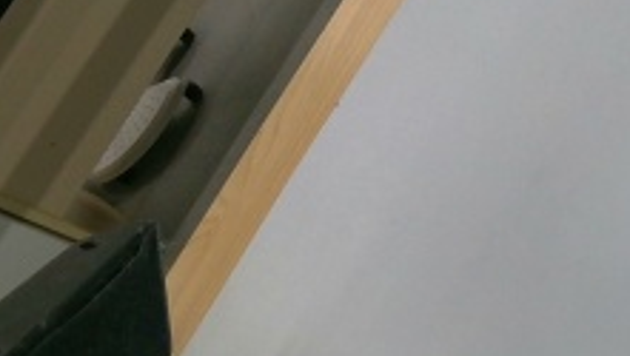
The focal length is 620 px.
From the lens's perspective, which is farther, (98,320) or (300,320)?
(300,320)

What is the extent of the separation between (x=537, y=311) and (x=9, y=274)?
4.220ft

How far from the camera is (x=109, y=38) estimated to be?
131.6cm

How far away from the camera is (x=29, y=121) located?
4.189ft

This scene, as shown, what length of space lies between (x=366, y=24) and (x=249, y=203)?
0.498 ft

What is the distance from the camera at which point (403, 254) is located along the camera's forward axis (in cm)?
30.2

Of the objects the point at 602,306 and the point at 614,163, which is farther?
the point at 614,163

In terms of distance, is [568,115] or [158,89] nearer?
[568,115]

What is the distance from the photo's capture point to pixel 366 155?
1.160ft

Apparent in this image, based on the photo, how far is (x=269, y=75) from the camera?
170.0 cm

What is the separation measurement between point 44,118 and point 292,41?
676 mm

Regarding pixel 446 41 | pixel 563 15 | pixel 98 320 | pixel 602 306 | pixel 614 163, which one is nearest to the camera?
pixel 98 320

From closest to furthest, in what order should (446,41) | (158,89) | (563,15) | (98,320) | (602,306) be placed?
(98,320), (602,306), (563,15), (446,41), (158,89)

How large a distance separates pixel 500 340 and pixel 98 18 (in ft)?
4.010

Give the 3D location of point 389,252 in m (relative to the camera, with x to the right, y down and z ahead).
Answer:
(0.038, 0.038, 0.308)

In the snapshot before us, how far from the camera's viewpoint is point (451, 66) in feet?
1.116

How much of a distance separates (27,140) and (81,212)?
32.3cm

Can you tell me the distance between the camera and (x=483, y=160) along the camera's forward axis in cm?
29.5

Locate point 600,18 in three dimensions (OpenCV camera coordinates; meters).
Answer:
(0.137, -0.076, 0.288)

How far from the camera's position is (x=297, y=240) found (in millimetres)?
358

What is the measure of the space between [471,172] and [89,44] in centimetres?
115.8

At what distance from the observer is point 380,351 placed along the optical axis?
28.3cm

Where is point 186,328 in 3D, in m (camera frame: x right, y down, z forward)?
(-0.085, 0.102, 0.422)
